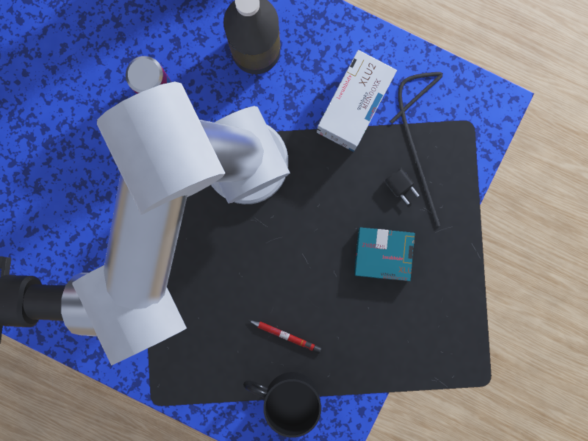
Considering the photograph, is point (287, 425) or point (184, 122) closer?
point (184, 122)

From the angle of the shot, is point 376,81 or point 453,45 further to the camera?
point 453,45

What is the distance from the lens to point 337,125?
1.49m

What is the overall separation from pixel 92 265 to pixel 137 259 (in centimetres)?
48.4

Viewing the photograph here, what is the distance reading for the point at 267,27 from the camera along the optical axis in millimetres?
1365

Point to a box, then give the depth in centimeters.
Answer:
(384, 253), 153.7 centimeters

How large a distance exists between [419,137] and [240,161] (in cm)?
40.1

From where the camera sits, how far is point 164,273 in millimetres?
1134

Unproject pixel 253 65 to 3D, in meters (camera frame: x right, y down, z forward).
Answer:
(-0.059, -0.228, 1.497)

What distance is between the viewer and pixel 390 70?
1.49 meters

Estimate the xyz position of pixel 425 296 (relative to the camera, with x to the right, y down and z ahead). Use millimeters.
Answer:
(201, 117, 1562)

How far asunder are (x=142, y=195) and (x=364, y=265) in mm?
579

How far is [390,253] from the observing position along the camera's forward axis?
153.7 centimetres

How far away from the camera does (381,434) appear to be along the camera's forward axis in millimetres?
2345

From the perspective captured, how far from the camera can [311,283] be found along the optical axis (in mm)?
1563

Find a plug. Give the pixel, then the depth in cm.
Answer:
[400,184], 154.3 cm

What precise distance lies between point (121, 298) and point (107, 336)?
5.0 centimetres

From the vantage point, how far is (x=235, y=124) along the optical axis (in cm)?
140.0

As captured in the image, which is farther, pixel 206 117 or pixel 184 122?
pixel 206 117
